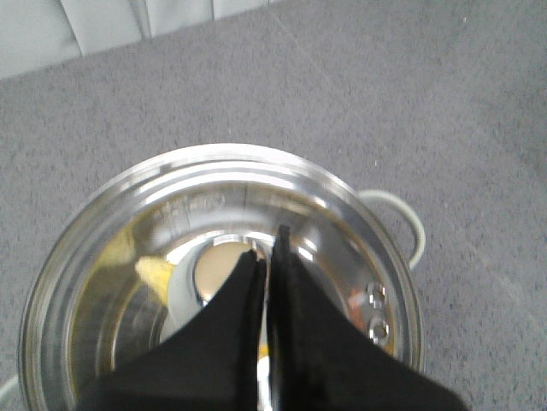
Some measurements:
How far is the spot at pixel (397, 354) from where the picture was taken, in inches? 10.1
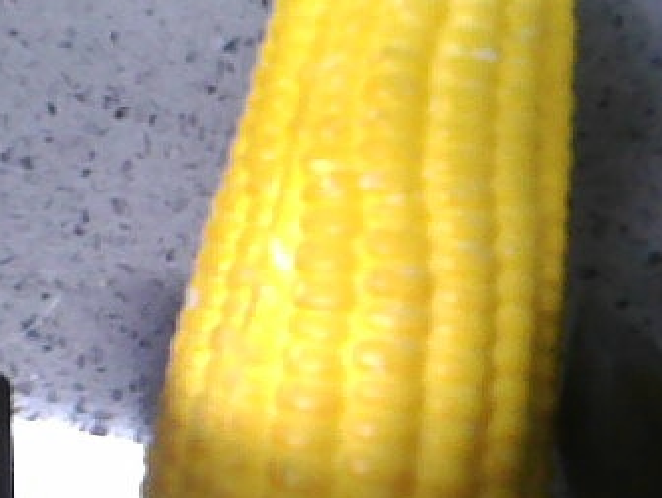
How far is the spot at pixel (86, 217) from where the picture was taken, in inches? 6.6
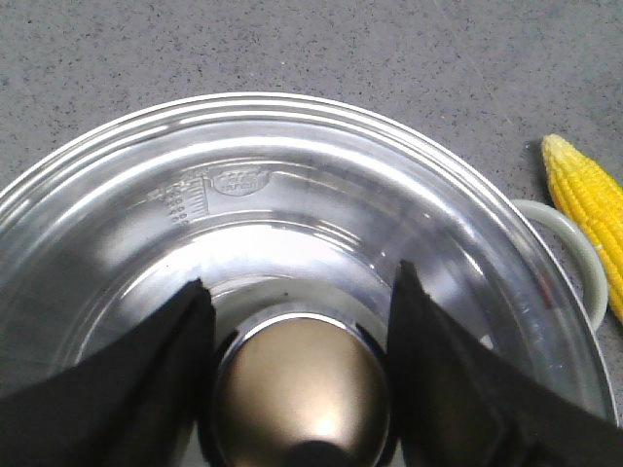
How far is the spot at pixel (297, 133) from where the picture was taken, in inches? 8.0
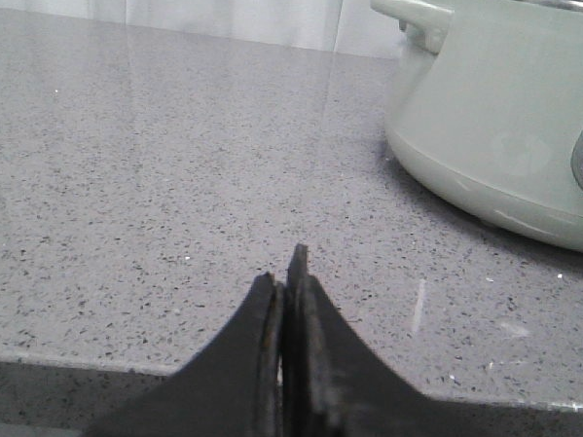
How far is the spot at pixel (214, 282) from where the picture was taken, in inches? 9.0
